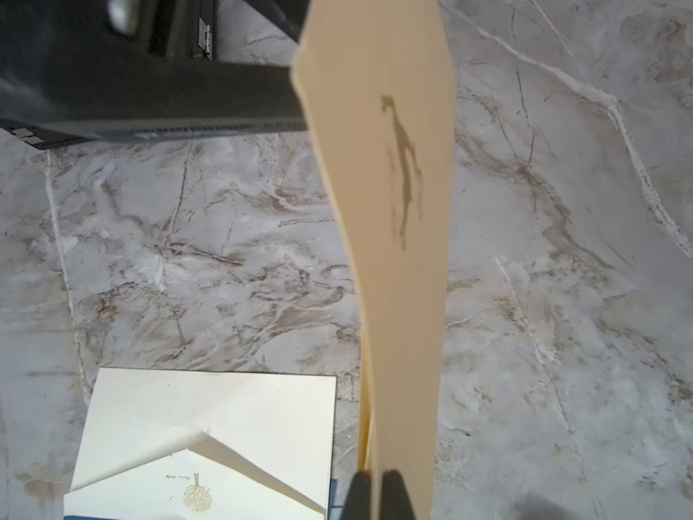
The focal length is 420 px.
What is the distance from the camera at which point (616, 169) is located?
33.7 cm

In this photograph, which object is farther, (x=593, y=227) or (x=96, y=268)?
(x=96, y=268)

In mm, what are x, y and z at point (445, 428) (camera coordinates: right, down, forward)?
(78, 121, 317)

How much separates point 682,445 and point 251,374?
332 mm

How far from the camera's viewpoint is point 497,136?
1.210ft

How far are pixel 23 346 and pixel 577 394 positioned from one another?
49.2cm

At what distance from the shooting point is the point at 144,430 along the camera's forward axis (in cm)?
37.1

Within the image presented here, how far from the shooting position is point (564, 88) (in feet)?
1.203

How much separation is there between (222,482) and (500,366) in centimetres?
23.3

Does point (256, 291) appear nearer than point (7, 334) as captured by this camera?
Yes

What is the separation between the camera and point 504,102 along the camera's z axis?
14.80 inches

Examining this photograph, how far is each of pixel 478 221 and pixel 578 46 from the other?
7.50 inches

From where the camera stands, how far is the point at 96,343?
40.4 centimetres

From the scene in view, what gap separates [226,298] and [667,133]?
410 mm

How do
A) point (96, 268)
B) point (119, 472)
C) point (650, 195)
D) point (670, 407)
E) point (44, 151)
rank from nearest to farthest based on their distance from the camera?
point (670, 407) → point (650, 195) → point (119, 472) → point (96, 268) → point (44, 151)

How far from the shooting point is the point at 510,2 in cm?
40.2

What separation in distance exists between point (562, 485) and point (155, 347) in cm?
35.0

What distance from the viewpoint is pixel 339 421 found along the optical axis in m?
0.336

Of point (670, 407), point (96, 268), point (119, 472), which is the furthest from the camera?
point (96, 268)

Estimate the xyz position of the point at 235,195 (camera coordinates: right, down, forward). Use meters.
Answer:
(-0.104, -0.058, 0.412)

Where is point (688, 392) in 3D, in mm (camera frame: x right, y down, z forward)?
(251, 91, 285)

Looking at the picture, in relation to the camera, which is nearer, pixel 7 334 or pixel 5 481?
pixel 5 481

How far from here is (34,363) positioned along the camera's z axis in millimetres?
412
